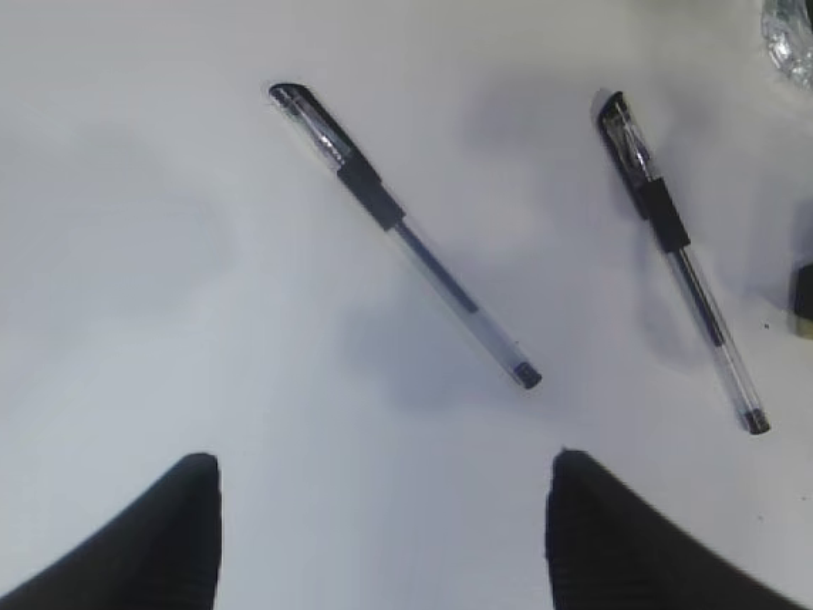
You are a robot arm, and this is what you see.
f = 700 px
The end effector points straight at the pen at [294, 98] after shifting 1 inch to the left and 2 inches up.
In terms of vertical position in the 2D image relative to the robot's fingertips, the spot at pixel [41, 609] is further down.
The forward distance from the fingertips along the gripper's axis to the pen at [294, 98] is 7 inches.
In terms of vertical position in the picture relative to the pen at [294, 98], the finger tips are further down.
